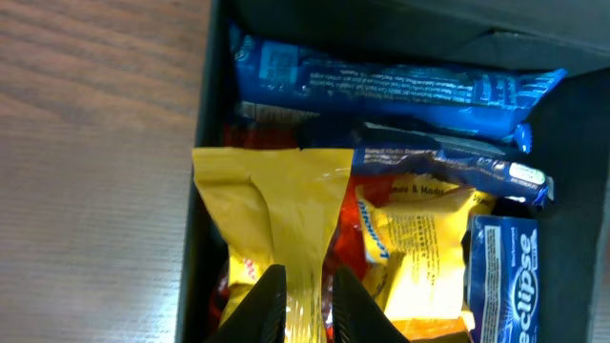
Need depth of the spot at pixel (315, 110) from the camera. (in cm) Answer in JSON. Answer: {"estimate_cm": 14.9}
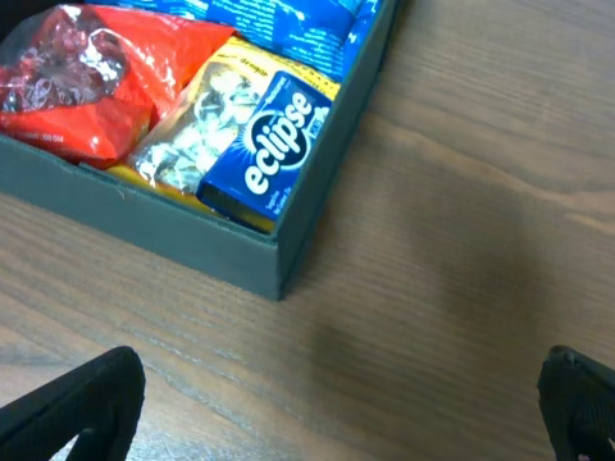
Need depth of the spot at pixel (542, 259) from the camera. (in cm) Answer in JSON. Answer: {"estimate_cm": 23.5}
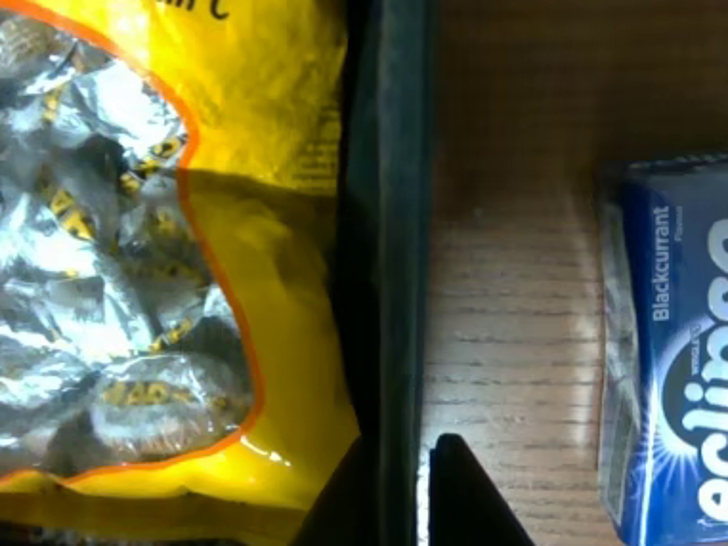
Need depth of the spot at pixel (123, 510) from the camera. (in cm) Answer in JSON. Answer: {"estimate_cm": 10.9}
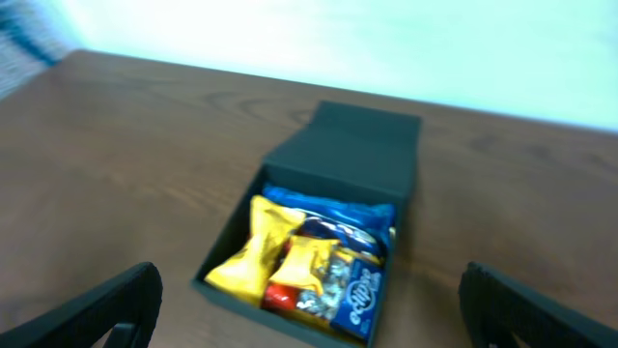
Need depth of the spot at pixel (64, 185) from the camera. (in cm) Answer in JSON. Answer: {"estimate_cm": 55.1}
